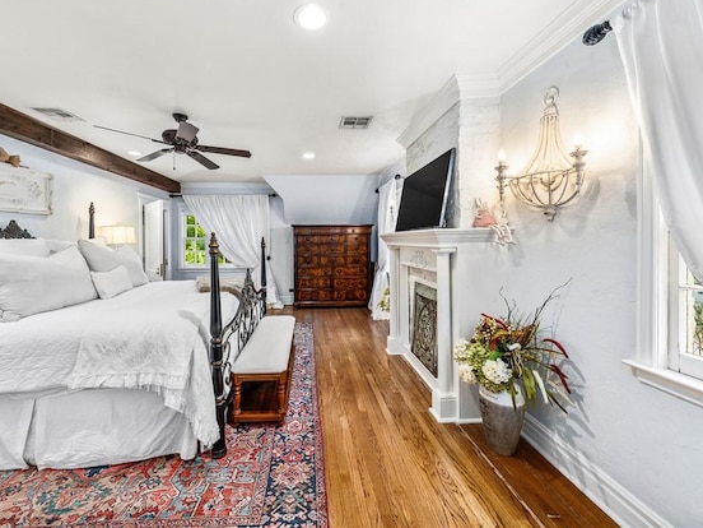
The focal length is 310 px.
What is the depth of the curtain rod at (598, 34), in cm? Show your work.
Edge pixels: (582, 42), (610, 23)
Physical size ≈ 14.9 cm
Size in pixels = √((610 - 582)² + (42 - 23)²) = 34 px
Depth = focal length · physical size / size in pixels = 310 · 14.9 / 34 = 135.9 cm
